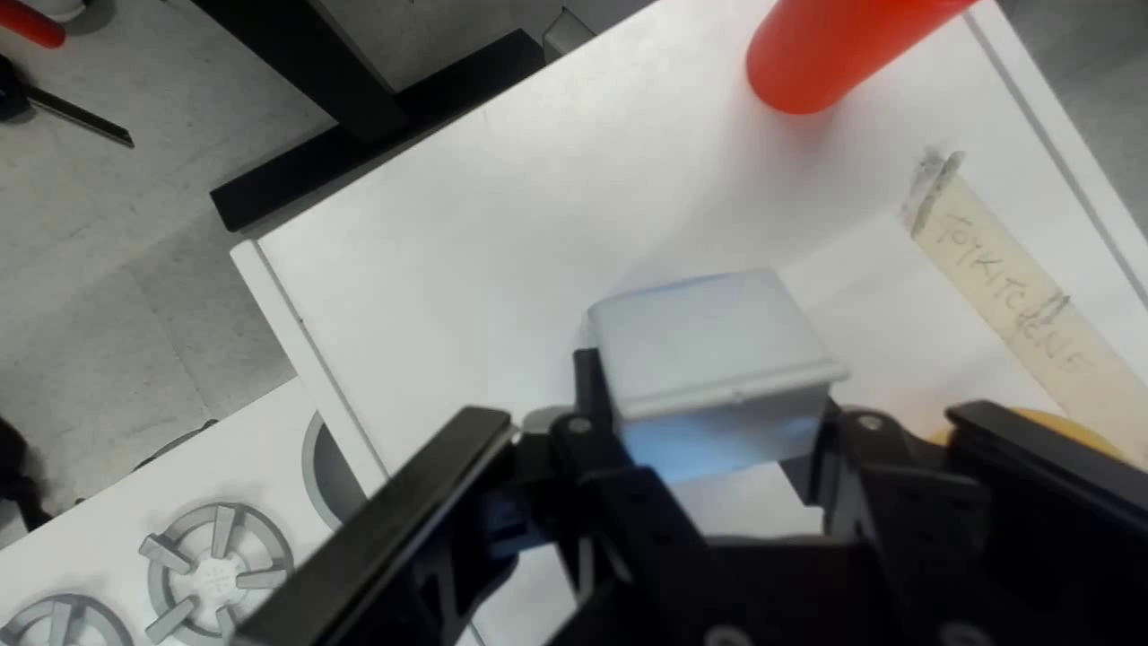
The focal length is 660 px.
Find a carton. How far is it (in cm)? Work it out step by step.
Position in the image: (717, 351)
Endpoints: (610, 398), (827, 348)
Size in pixels = √((827 − 610)² + (398 − 348)²) = 223 px
Real size ≈ 4.5 cm
Depth = focal length × real size ÷ size in pixels = 660 × 4.5 ÷ 223 = 13.3 cm
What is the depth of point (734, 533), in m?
0.216
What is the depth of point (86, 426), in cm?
105.9
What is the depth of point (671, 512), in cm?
9.4
